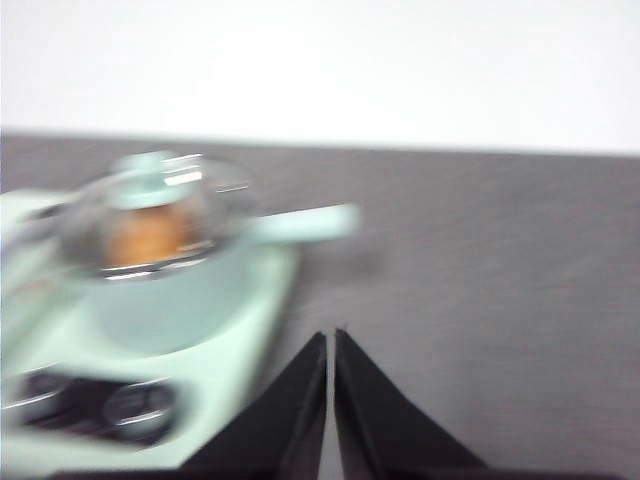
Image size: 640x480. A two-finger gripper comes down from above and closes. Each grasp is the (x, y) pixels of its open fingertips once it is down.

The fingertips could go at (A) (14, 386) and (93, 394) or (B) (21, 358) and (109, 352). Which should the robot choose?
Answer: A

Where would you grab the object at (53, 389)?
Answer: [[3, 399], [98, 388]]

